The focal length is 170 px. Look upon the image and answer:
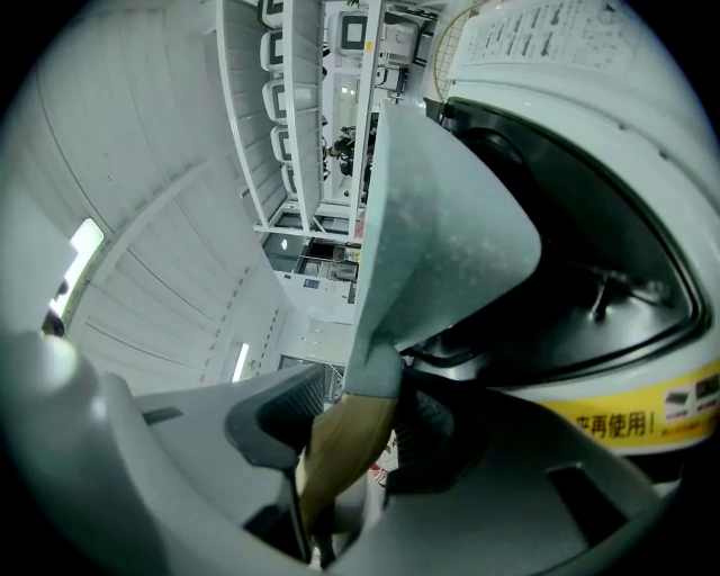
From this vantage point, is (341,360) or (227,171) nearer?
(227,171)

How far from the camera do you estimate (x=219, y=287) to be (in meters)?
2.126

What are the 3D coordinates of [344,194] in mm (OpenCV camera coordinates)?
(-565, -3188, 5345)

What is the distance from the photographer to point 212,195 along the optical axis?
155.1 centimetres

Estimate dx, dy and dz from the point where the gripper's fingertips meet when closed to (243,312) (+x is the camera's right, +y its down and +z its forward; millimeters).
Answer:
(-2100, 377, 2583)

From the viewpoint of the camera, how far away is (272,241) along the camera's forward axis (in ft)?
19.100

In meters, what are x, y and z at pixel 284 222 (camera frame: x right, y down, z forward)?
(-2.888, -2.464, 5.831)

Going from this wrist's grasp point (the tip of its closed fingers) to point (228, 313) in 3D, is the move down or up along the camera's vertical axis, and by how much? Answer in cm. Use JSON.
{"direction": "down", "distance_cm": 36.3}

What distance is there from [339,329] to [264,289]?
225.8 centimetres

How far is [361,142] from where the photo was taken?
84.5 centimetres

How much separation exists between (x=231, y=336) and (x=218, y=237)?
1.523 meters

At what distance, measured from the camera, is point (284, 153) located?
103.6cm

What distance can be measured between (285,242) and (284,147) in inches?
210.70

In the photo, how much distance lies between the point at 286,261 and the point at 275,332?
2.500 meters

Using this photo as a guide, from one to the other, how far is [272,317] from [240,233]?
8.417 feet

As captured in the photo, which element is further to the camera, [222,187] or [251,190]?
[222,187]

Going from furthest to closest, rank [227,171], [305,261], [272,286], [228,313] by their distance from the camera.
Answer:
[305,261], [272,286], [228,313], [227,171]

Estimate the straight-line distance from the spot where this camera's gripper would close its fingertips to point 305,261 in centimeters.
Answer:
594.1

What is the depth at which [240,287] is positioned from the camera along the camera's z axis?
265.2 cm

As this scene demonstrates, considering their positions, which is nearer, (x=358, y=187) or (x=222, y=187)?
(x=358, y=187)

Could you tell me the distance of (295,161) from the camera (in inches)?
37.92

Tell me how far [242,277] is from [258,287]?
1.917 feet

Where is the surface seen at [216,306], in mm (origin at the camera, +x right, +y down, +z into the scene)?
(-2158, 275, 2092)

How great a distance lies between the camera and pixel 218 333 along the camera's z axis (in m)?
2.177

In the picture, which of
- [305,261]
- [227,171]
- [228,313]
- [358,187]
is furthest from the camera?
[305,261]

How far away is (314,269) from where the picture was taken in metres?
5.582
